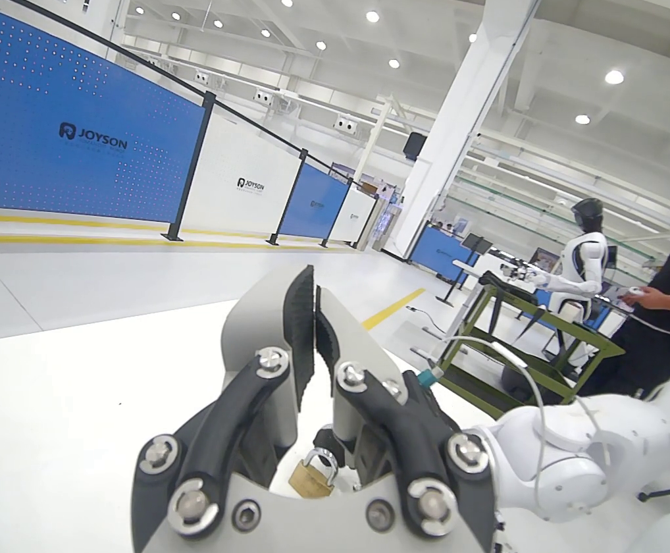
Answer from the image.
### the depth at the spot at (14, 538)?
18 cm

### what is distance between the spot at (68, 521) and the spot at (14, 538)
4 cm

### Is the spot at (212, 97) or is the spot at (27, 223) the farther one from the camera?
The spot at (212, 97)

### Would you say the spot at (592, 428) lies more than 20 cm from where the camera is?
Yes

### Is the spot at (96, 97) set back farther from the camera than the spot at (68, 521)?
Yes

